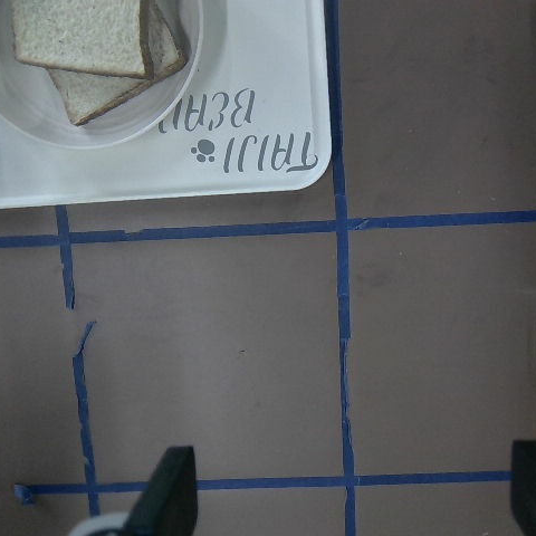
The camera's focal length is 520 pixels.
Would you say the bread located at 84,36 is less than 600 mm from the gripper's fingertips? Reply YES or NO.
YES.
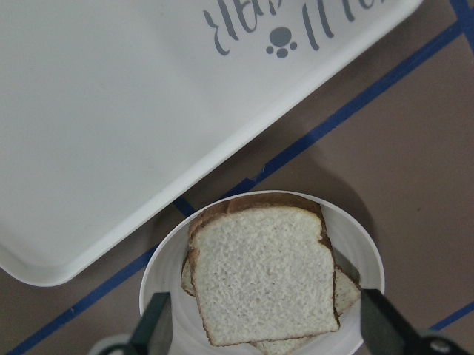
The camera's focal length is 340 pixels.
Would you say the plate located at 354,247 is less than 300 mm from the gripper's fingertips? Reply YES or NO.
YES.
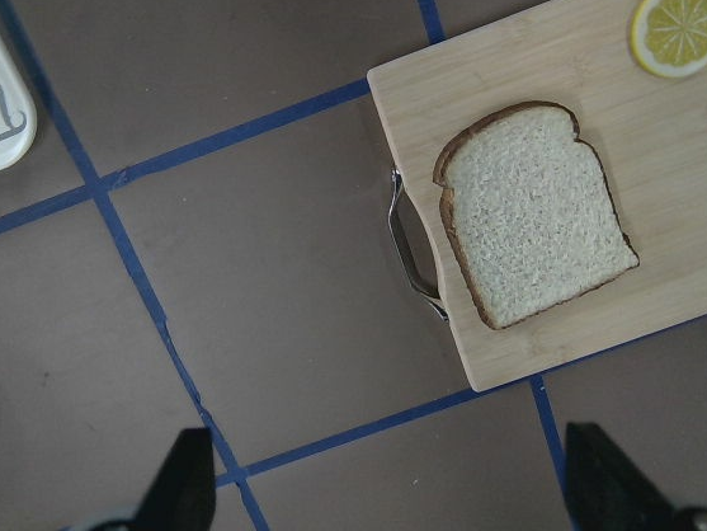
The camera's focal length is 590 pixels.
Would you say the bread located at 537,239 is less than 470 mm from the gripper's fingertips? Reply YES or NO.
YES.
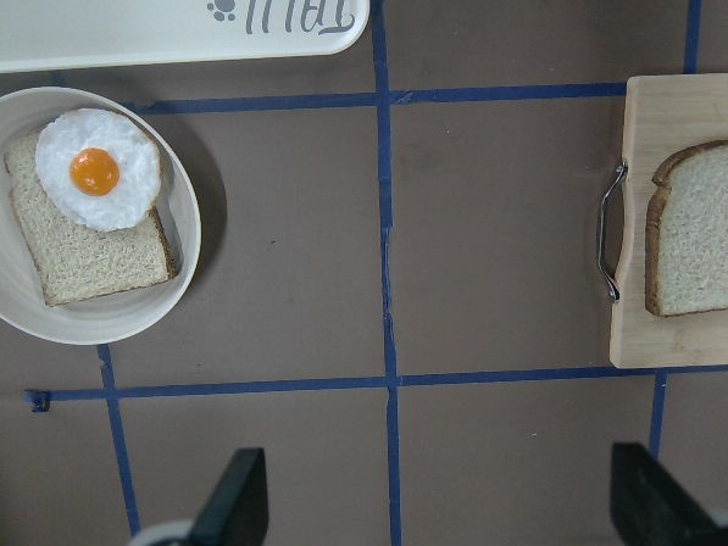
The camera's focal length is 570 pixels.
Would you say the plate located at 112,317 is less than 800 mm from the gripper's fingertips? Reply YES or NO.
YES.
